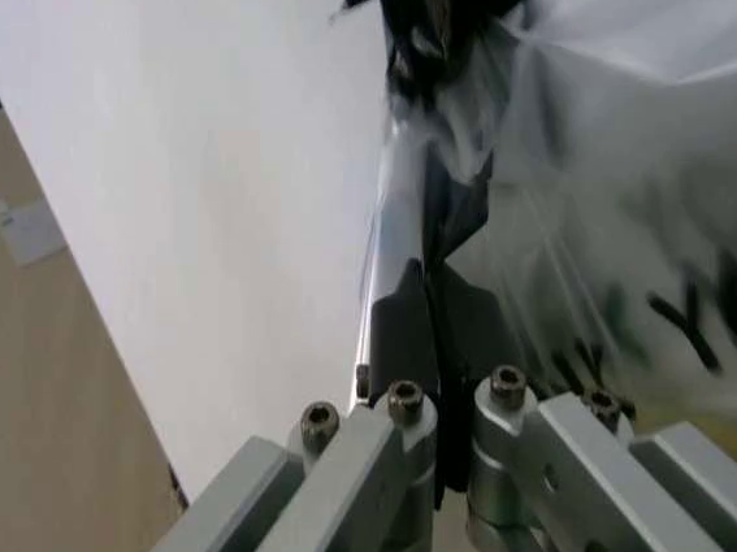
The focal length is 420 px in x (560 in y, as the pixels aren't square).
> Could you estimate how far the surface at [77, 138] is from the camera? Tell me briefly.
Somewhere near 606 mm.
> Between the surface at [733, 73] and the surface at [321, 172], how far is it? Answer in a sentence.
It comes to 242 mm.
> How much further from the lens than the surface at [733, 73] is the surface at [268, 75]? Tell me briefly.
Around 198 mm, I think.
